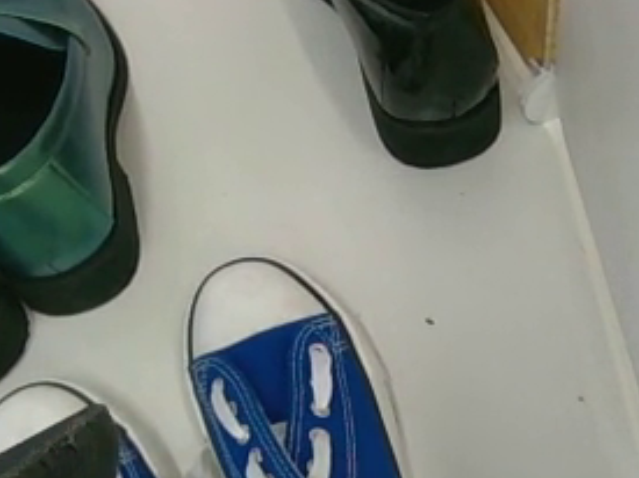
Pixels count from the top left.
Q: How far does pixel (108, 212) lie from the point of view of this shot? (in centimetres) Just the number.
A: 49.7
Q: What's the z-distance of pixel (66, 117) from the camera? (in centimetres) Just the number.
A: 48.1
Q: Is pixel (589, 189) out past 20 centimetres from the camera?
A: Yes
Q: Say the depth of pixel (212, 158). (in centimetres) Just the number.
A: 55.8
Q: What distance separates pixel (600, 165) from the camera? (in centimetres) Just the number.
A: 43.3
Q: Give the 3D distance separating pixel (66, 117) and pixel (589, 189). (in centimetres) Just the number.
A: 27.1
